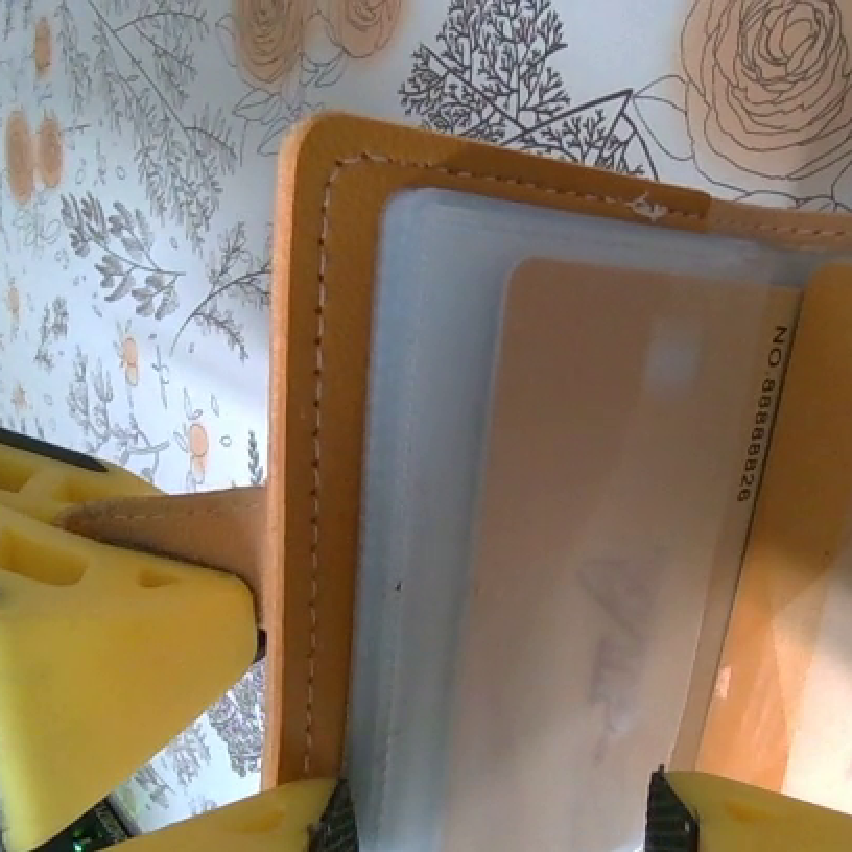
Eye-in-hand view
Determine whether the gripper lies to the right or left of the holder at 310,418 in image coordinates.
Right
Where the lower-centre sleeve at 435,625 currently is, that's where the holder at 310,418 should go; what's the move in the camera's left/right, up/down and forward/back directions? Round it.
1 centimeter to the right, 2 centimeters down, 1 centimeter forward
